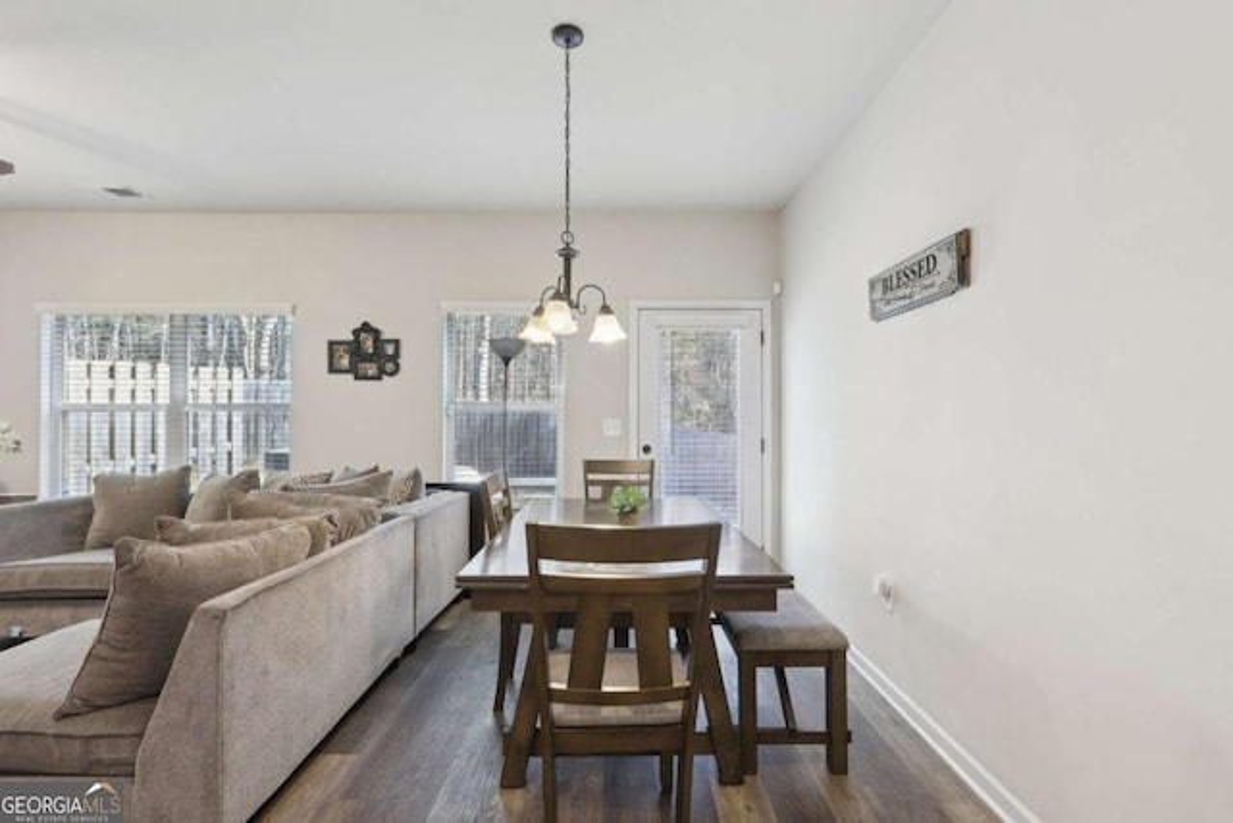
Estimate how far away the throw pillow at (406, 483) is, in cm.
371.4
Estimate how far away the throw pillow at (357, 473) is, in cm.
377.3
